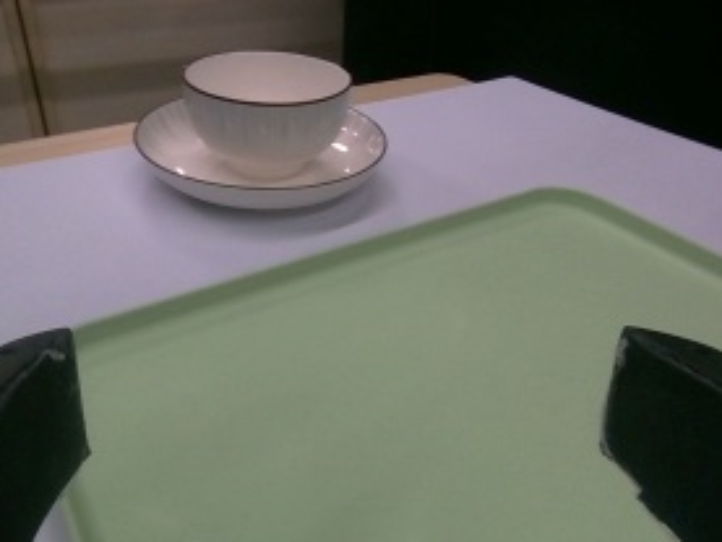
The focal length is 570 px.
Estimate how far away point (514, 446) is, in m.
0.23
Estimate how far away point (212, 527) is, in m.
0.20
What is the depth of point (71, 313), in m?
0.29
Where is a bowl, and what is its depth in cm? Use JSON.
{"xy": [293, 121], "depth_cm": 34.5}
